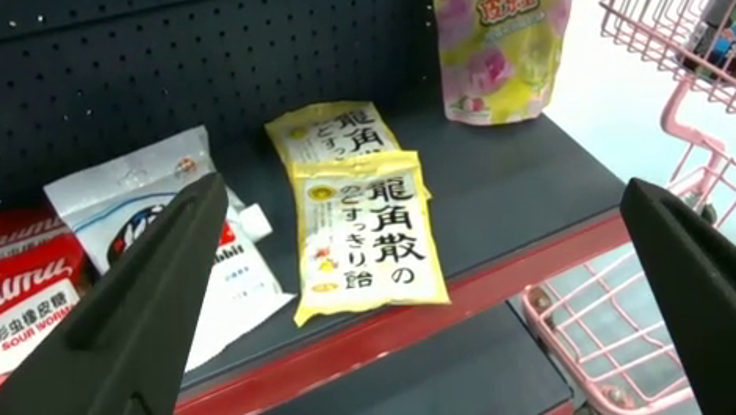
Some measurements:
Is it the point at (611, 8) or the point at (27, 18) that's farther from the camera?
A. the point at (611, 8) B. the point at (27, 18)
Answer: A
What's the depth to the point at (235, 108)?
A. 343 centimeters B. 107 centimeters C. 191 centimeters D. 59 centimeters
Answer: D
Would you say the point at (277, 273) sits under 20 centimeters away from the camera?
A. Yes B. No
Answer: B
How far is the point at (55, 2) from where the picture was taken?
A. 45 centimeters B. 87 centimeters
Answer: A
What's the distance from my viewpoint to the point at (277, 212)?
A. 52 centimeters B. 163 centimeters C. 112 centimeters D. 76 centimeters
Answer: A
